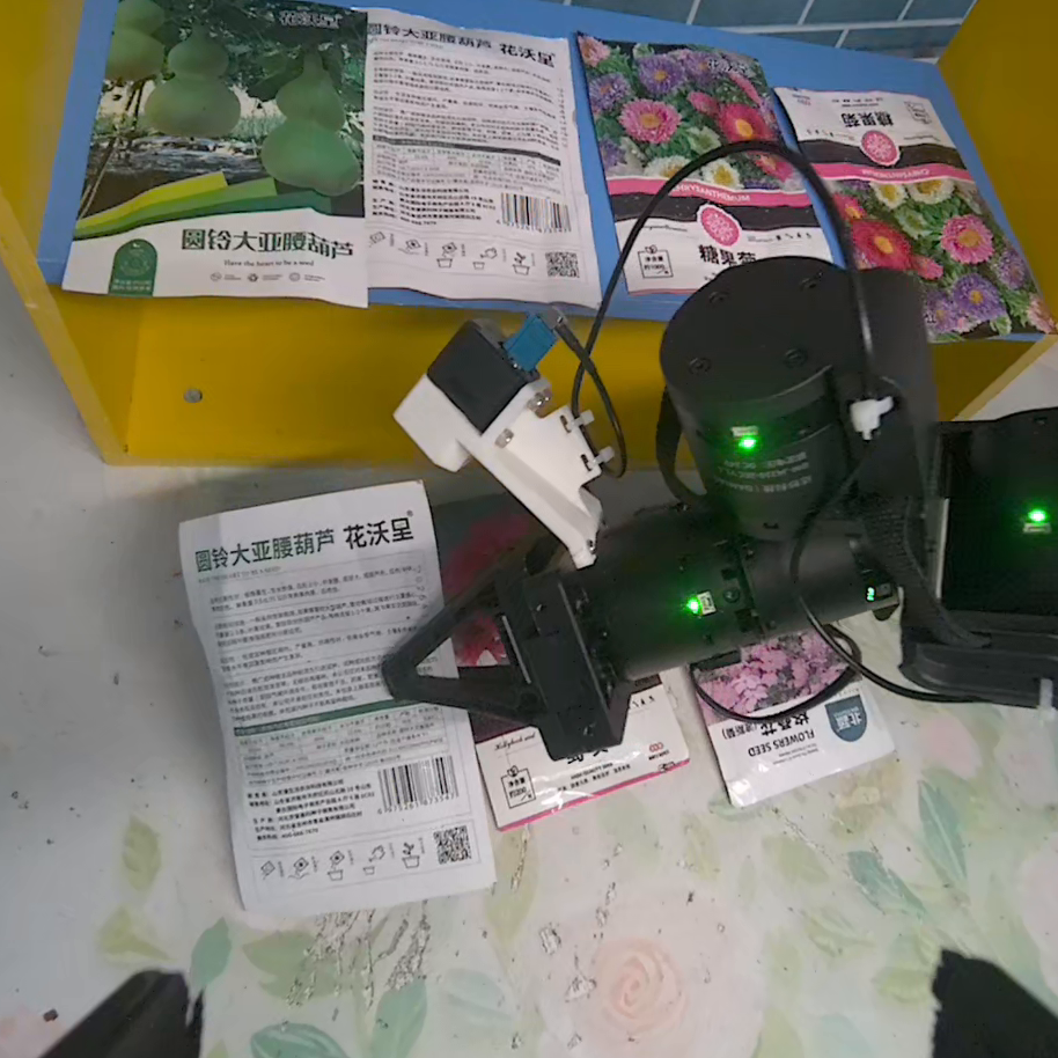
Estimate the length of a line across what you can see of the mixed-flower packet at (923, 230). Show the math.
True size ≈ 16.8 cm
Endpoints: (839, 91), (987, 336)
Size in pixels = sqrt((987 - 839)^2 + (336 - 91)^2) = 286 px
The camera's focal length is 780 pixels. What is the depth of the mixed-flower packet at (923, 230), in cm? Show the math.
Distance = focal length * true size / size in pixels = 780 * 16.8 / 286 = 45.8 cm
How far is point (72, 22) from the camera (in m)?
0.338
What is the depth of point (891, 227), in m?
0.427
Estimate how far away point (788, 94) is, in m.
0.448
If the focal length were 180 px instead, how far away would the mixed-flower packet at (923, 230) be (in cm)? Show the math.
Distance = focal length * true size / size in pixels = 180 * 16.8 / 286 = 10.6 cm
